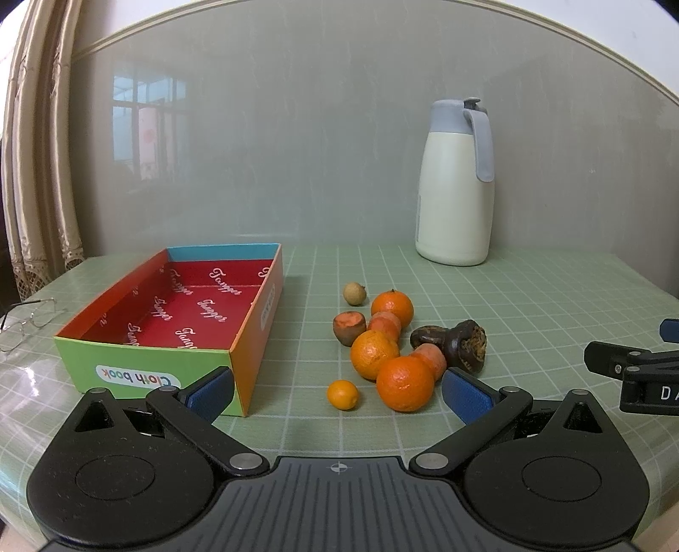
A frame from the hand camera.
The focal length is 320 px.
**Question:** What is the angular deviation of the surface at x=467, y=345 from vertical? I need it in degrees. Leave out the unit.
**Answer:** 45

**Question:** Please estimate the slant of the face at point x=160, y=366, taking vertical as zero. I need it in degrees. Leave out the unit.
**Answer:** 1

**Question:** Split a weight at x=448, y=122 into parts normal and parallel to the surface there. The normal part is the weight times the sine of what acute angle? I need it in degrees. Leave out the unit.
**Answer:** 1

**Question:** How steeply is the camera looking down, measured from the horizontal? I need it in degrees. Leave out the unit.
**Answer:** 22

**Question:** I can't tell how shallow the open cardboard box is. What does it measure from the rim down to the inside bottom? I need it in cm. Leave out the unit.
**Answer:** 6

